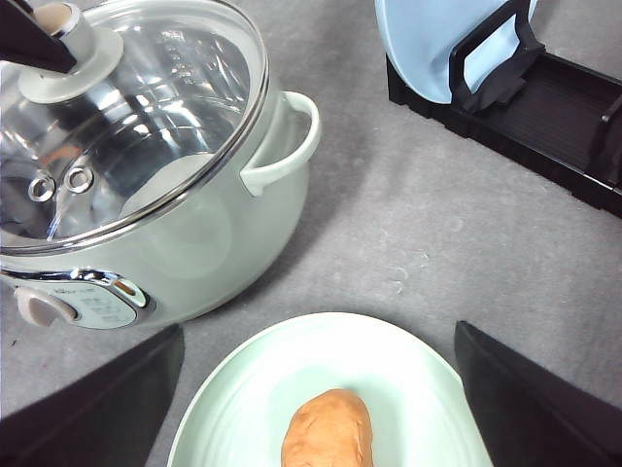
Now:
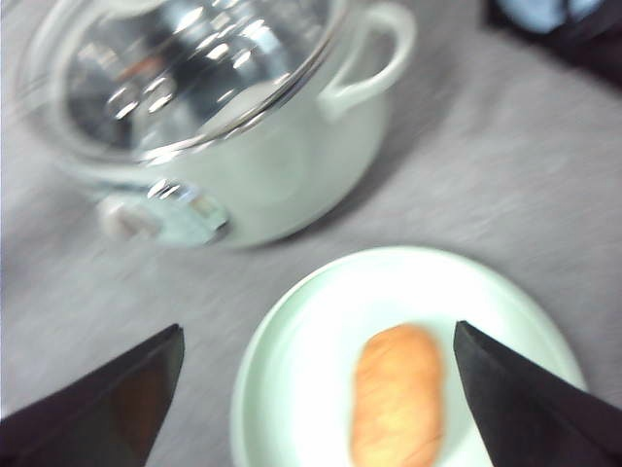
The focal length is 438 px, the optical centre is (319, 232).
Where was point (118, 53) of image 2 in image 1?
[34, 136]
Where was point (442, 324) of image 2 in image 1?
[369, 386]
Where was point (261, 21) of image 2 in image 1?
[181, 103]
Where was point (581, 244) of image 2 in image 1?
[486, 296]
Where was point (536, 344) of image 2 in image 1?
[455, 397]
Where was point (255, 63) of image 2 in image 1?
[176, 142]
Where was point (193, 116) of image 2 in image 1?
[115, 197]
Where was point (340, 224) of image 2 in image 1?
[268, 291]
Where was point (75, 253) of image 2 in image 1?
out of view
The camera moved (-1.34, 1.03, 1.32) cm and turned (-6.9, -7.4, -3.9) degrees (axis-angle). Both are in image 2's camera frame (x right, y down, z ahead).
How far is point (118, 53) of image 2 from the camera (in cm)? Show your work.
Same point in image 1: (34, 136)
Lens distortion: small
With the camera's turn undone = (34, 136) rotated by (6.9, 7.4, 3.9) degrees = (109, 71)
Disparity in y = 71 - 53 = 18 px
Pixels from centre = 71 - 232 = -161 px
Depth = (focal length * move down - pixels from centre * move ahead) / disparity = (438 * 1.03 - (-161) * 1.32) / 18 = (451.14 - (-212.52)) / 18 = 663.66 / 18 = 36.9 cm
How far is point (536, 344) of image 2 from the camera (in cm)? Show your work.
Same point in image 1: (455, 397)
Lens distortion: small
With the camera's turn undone = (455, 397) rotated by (6.9, 7.4, 3.9) degrees = (503, 356)
Disparity in x = 503 - 536 = -33 px
Pixels from centre = 503 - 319 = 184 px
Depth = (focal length * move right - pixels from centre * move ahead) / disparity = (438 * (-1.34) - 184 * 1.32) / (-33) = (-586.92 - 242.88) / (-33) = -829.8 / (-33) = 25.1 cm
